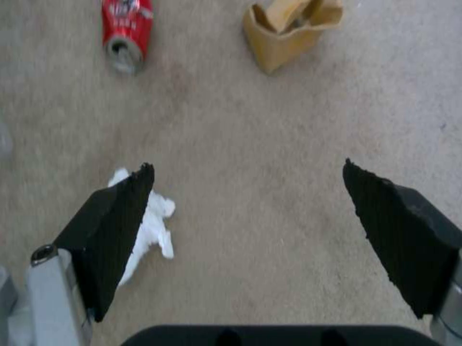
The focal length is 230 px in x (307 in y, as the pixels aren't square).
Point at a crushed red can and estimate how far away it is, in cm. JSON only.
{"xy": [126, 29], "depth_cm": 32.7}
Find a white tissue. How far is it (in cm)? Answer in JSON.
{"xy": [153, 226], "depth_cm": 28.8}
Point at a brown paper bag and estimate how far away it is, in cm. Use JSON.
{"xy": [288, 33], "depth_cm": 35.3}
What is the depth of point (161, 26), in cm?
39.7
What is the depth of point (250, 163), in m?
0.357
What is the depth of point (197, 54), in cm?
39.4
